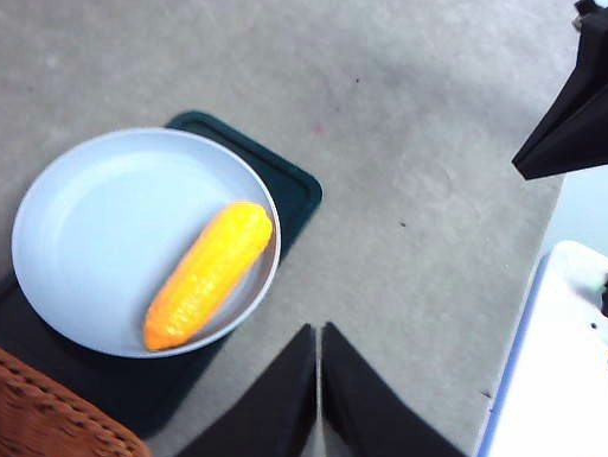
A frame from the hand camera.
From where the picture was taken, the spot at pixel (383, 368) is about 17 in away.
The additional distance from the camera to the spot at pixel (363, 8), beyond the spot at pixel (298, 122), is 5 in.
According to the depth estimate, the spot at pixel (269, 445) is 3 in from the camera.
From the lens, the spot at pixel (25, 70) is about 21 in away.
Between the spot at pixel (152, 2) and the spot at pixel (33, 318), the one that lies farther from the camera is the spot at pixel (152, 2).
